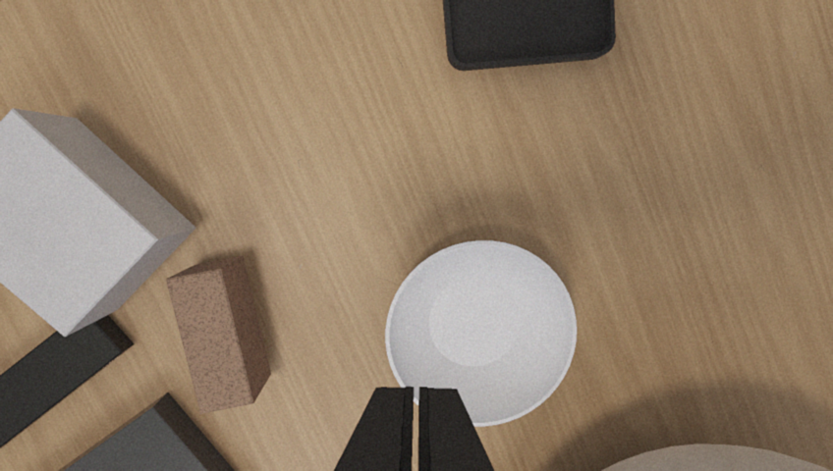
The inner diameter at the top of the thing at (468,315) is 9.5 cm.
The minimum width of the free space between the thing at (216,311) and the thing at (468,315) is 6.8 cm.
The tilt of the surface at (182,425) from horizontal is 90 degrees.
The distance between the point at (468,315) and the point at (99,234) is 18.5 cm.
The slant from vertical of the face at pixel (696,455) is 14 degrees.
